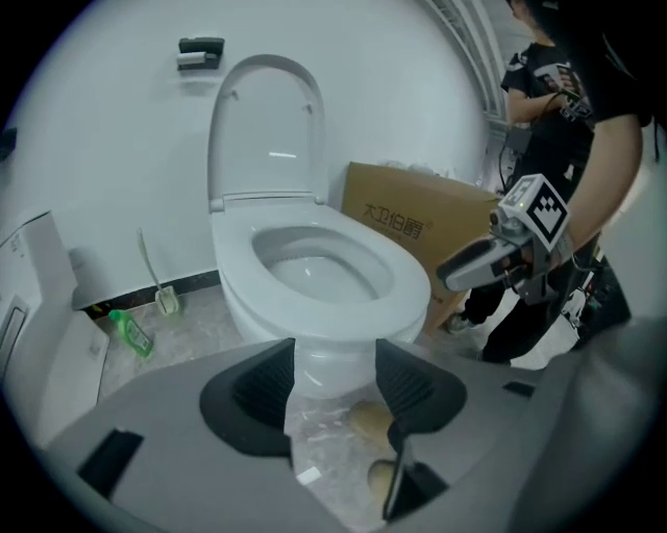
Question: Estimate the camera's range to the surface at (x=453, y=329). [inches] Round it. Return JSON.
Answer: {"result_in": 27}

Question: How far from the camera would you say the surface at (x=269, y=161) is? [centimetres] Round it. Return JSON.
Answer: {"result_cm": 43}

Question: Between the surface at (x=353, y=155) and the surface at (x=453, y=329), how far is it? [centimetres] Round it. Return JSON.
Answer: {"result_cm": 114}

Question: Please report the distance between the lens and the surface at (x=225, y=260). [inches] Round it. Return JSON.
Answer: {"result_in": 8}

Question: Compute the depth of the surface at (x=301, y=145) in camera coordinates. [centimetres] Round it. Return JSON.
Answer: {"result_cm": 46}

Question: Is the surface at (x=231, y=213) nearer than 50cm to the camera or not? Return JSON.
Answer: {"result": true}

